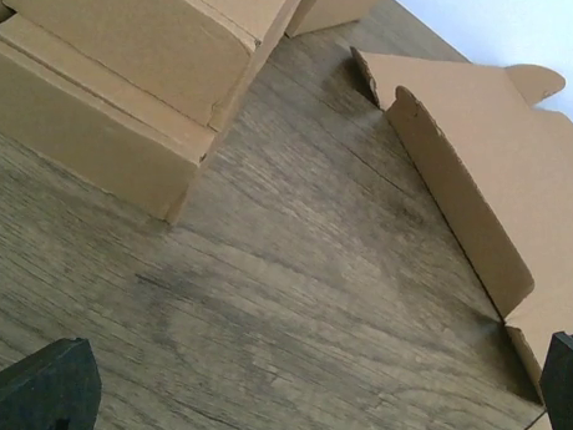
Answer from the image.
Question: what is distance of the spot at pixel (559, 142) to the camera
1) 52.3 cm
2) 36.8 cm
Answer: 1)

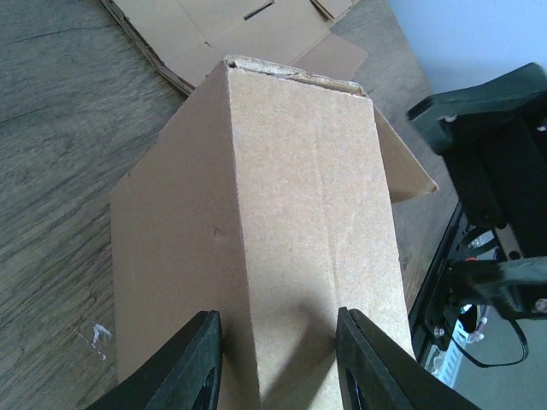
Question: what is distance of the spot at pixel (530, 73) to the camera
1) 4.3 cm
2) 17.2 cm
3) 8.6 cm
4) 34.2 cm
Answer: 2)

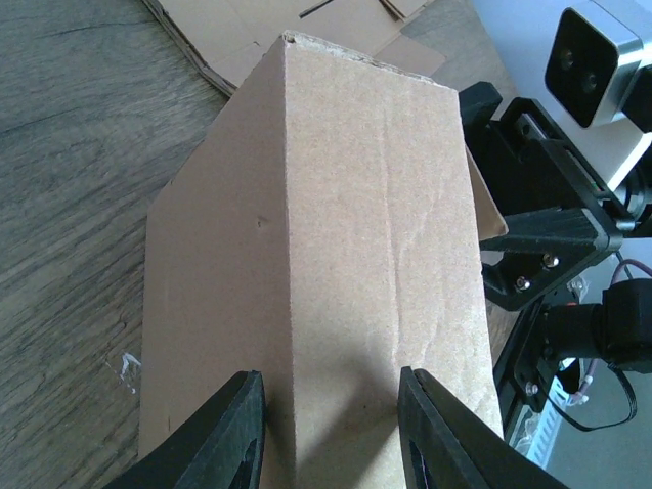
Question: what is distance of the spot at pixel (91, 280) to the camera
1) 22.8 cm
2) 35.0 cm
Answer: 1)

